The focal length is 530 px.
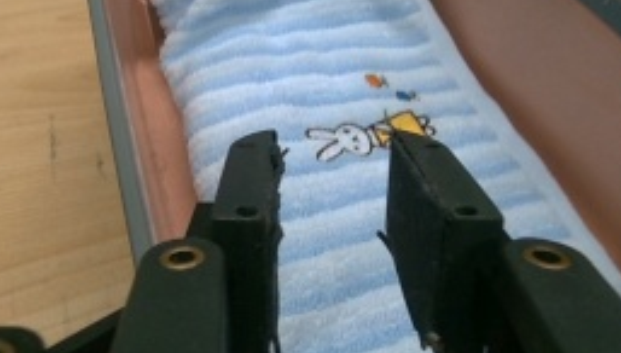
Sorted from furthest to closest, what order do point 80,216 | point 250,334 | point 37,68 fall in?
point 37,68 → point 80,216 → point 250,334

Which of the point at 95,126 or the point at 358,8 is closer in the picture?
the point at 95,126

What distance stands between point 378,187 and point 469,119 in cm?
6.8

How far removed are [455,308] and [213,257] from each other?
0.04 m

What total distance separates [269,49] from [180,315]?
21.6cm

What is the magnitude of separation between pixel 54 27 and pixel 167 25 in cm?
8.5

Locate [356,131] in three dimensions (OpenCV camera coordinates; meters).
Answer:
(0.020, -0.020, 0.238)

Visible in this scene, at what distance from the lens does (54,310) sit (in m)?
0.20

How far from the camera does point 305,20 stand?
27.4cm

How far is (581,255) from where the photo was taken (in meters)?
0.07

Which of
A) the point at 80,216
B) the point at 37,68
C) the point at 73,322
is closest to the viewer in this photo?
the point at 73,322

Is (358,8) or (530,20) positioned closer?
(530,20)

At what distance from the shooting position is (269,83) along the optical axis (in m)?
0.24

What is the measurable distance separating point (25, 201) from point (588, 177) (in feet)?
0.81

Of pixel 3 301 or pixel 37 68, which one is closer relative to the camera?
pixel 3 301

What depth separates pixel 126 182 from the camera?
13.1 centimetres

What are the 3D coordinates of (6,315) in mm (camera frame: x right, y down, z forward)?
(-116, 53, 196)

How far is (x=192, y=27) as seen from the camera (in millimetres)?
259

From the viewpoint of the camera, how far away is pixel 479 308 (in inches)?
3.18

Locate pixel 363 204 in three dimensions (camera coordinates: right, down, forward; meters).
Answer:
(0.021, 0.011, 0.215)

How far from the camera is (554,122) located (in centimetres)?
24.2

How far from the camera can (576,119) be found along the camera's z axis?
0.23 m

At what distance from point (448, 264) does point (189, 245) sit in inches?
1.49
